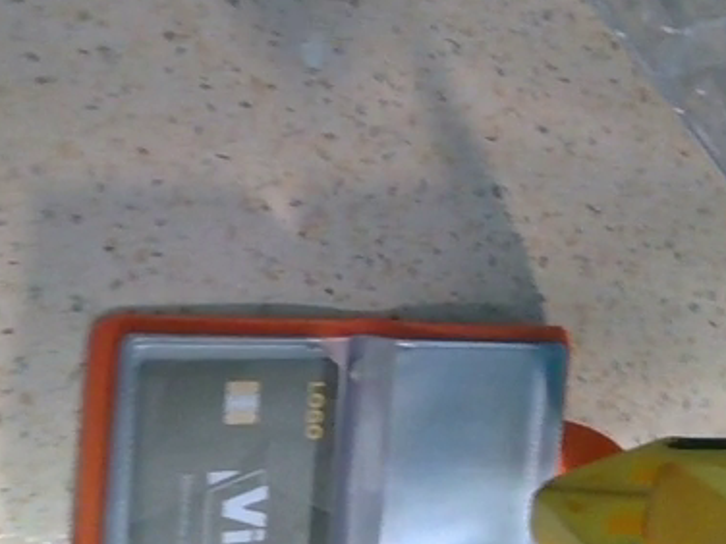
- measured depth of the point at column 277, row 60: 20 cm
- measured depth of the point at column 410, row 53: 22 cm
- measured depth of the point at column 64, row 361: 18 cm
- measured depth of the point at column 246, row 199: 20 cm
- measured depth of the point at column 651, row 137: 27 cm
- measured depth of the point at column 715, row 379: 29 cm
